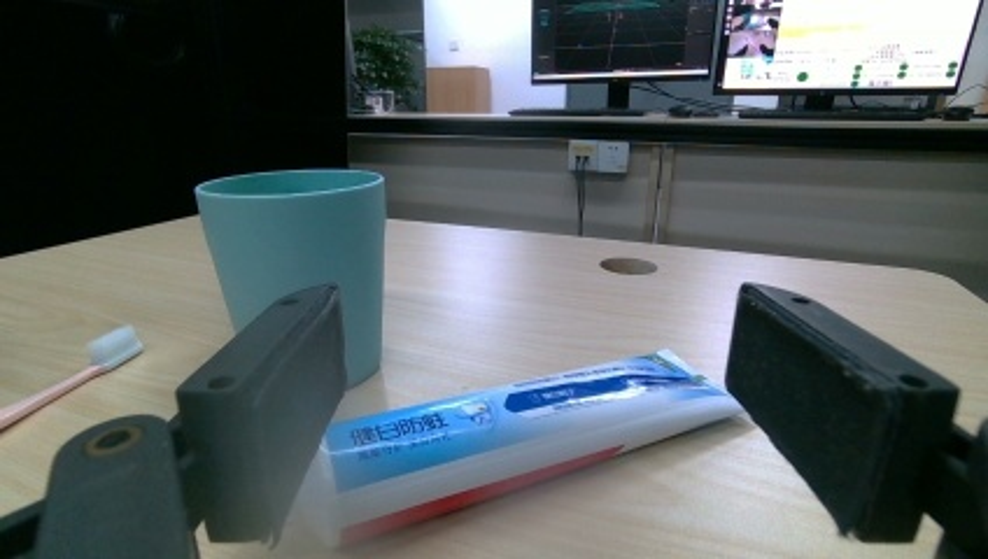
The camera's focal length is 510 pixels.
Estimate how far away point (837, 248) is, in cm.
132.8
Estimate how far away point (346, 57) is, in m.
1.595
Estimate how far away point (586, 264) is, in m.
0.450
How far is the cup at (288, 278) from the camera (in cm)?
22.4
